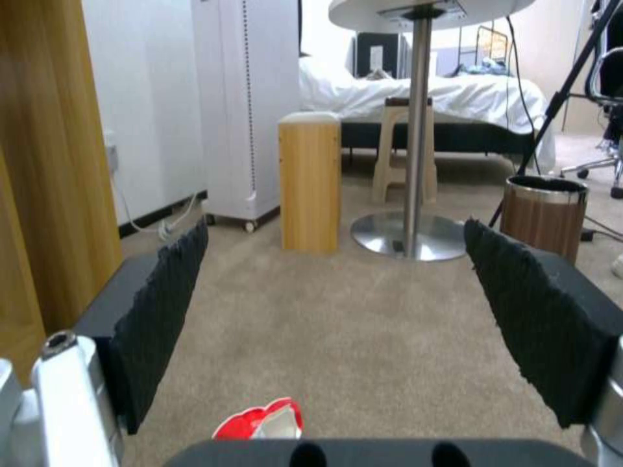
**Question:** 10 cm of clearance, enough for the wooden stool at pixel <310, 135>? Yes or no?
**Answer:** No.

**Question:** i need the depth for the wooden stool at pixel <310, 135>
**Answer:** It's 1.220 m away.

